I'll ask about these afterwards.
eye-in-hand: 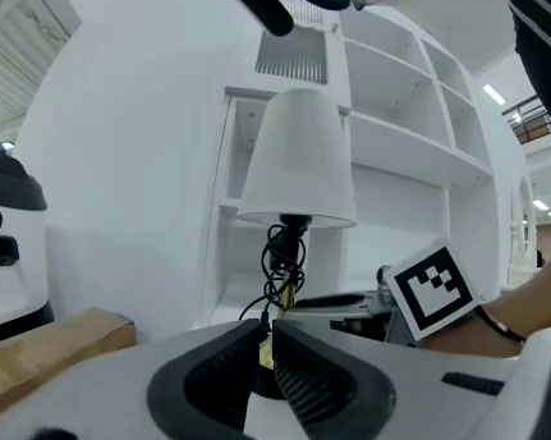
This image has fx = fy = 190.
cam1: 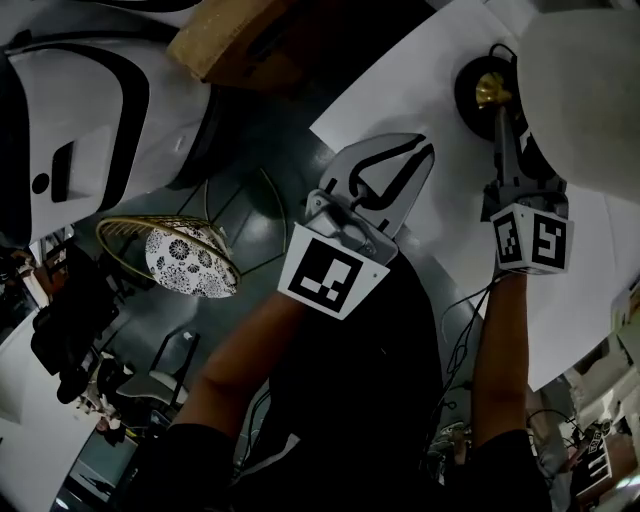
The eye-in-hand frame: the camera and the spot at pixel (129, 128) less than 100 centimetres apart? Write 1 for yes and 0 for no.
1
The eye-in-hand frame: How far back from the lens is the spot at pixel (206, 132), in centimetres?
58.8
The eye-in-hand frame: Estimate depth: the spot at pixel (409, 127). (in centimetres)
65.8
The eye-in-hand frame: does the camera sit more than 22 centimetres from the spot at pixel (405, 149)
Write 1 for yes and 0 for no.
1
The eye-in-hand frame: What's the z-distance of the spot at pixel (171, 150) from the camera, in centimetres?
56.6
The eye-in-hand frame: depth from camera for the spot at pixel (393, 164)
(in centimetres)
57.2
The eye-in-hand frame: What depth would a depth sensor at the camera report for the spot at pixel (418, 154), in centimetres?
47.8
